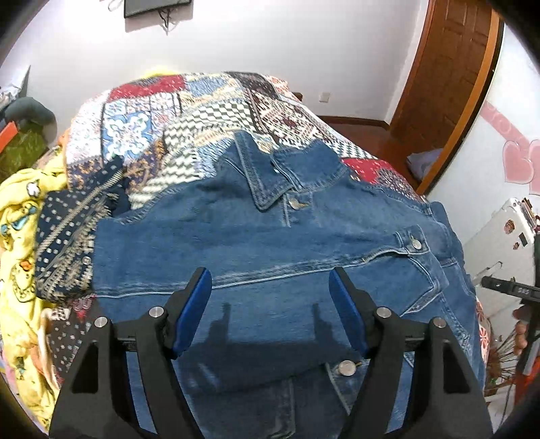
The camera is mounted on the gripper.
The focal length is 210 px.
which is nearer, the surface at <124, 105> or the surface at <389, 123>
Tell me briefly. The surface at <124, 105> is nearer.
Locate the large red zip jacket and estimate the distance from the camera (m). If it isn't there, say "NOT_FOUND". NOT_FOUND
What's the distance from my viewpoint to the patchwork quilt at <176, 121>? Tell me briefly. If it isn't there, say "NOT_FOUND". I'd say 0.383 m.
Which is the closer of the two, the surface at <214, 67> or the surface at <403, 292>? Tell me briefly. Going with the surface at <403, 292>.
